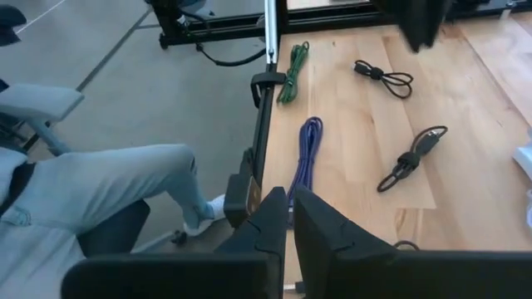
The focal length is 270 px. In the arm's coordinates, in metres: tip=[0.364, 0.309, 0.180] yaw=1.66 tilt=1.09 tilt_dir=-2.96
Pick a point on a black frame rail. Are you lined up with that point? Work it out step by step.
Black frame rail: at (265, 108)
Spot straight below the gripper: below the image
Gap right in the image ≈ -0.042 m
Gap up in the image ≈ 0.284 m
Image right, in the arm's axes = (cos(yaw), sin(yaw)) = (cos(1.66), sin(1.66)) = (-0.089, 0.996)
Image up, in the arm's axes = (-sin(yaw), cos(yaw)) = (-0.996, -0.089)
Move = gap right * image right + gap up * image up = -0.042 * (-0.089, 0.996) + 0.284 * (-0.996, -0.089) = (-0.279, -0.067) m
Target = tip + move = (0.364, 0.309) + (-0.279, -0.067) = (0.085, 0.242) m
Distance to move = sqrt((-0.279)^2 + (-0.067)^2) = 0.287 m
Lined up (within 0.02 m)? 0.287 >= 0.02, so no
